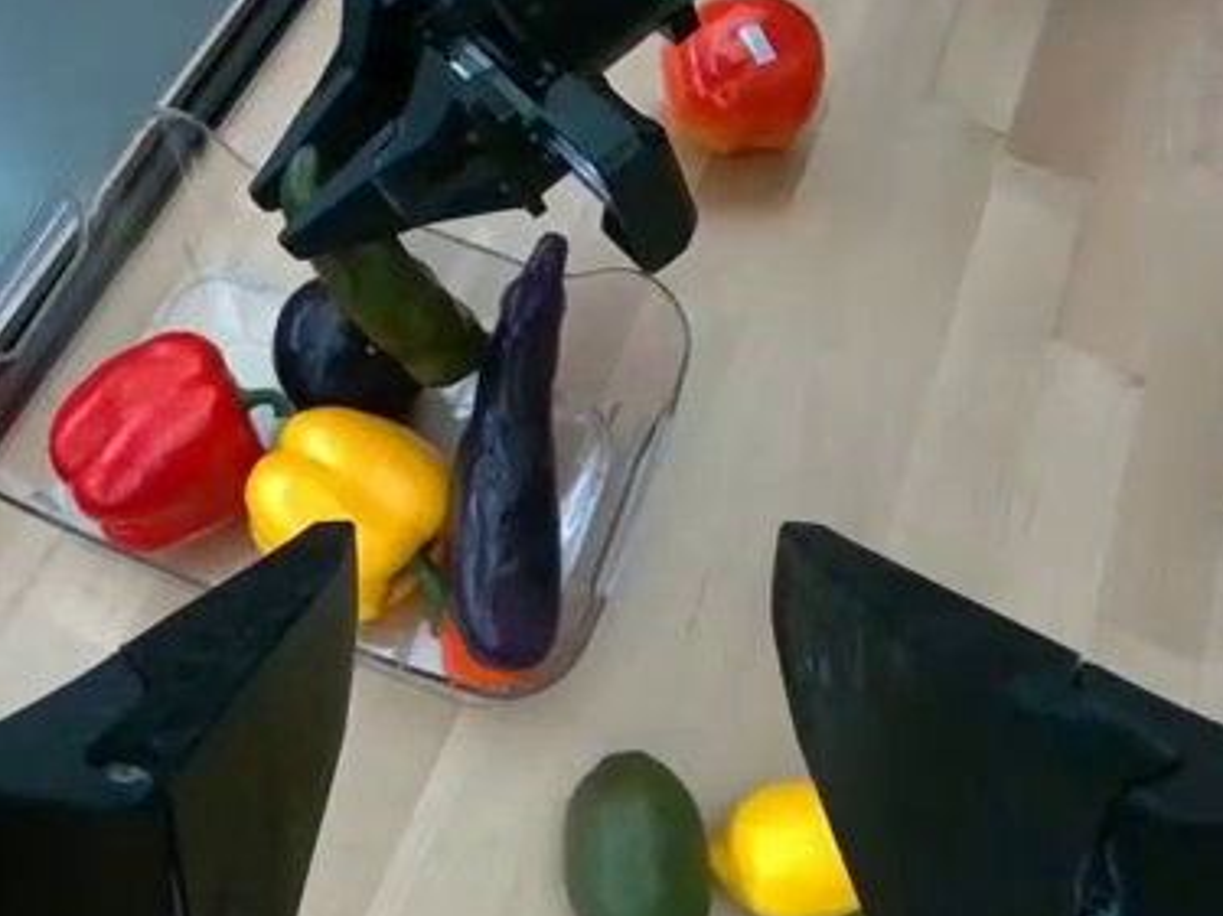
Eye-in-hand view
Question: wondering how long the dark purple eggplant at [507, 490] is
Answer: 14.5 centimetres end to end.

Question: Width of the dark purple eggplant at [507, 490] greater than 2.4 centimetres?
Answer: Yes

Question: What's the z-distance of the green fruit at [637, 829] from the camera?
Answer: That's 37.3 centimetres.

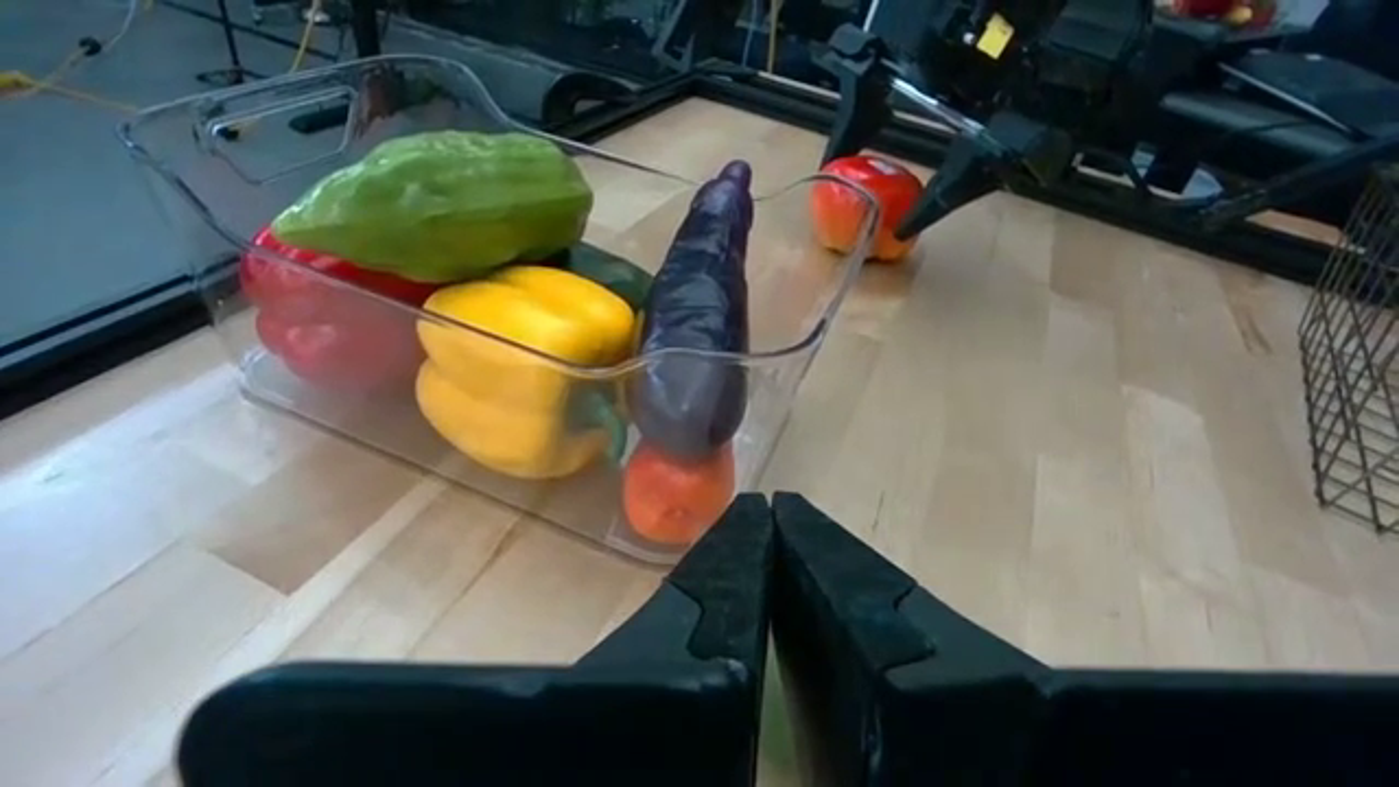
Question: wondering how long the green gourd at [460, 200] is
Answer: 11.1 centimetres end to end.

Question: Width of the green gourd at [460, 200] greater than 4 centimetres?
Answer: Yes

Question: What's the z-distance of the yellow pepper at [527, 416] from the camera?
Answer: That's 24.2 centimetres.

